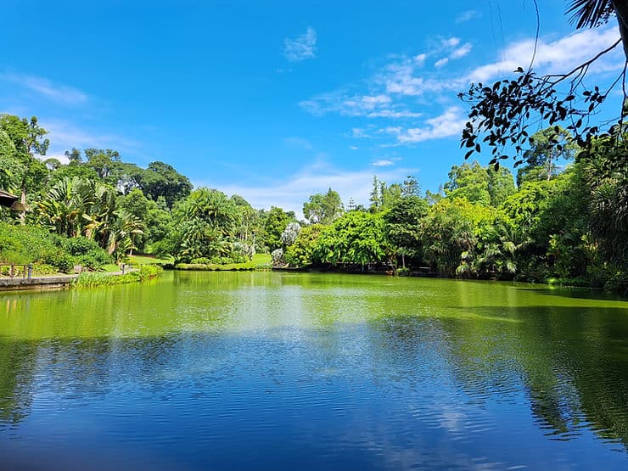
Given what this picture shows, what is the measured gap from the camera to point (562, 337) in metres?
8.93

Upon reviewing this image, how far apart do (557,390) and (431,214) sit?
99.9 ft

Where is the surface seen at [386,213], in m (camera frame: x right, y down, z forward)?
(6.59, -2.00, 40.16)

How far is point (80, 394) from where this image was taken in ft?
16.8

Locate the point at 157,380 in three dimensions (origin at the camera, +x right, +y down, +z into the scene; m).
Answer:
(-2.03, 1.88, 5.72)

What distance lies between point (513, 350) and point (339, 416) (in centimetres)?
449

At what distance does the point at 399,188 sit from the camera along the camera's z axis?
209 feet

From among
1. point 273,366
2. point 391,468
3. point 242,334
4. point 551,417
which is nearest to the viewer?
point 391,468

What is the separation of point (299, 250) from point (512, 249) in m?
22.9

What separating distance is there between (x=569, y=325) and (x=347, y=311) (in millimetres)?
5672

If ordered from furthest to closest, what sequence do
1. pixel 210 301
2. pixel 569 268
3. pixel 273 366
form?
pixel 569 268
pixel 210 301
pixel 273 366

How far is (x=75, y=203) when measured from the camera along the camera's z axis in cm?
2555

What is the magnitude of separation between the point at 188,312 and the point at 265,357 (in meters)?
5.72

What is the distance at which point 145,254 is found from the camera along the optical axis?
183 feet

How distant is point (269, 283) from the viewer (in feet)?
87.7

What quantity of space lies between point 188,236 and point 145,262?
5.75 meters

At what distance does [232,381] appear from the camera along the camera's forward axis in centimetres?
575

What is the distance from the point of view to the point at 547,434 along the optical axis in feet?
13.7

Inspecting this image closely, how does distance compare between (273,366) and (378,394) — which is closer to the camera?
(378,394)

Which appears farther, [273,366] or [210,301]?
[210,301]

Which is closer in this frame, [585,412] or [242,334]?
[585,412]

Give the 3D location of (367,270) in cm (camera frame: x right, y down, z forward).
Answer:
(503, 330, 4197)

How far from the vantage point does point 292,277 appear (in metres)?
33.2
